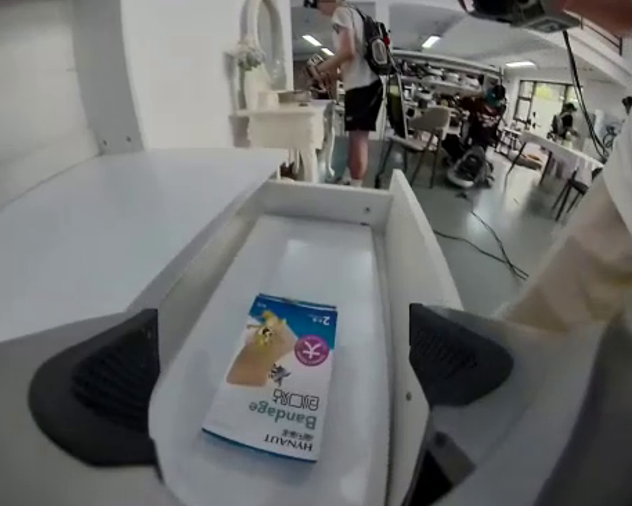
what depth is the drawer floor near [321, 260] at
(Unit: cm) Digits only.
29.9
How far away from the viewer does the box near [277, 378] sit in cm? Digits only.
16.6
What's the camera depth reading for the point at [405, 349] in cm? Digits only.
19.0
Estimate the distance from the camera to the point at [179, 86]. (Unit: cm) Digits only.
54.4
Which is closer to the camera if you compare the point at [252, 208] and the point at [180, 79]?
point at [252, 208]
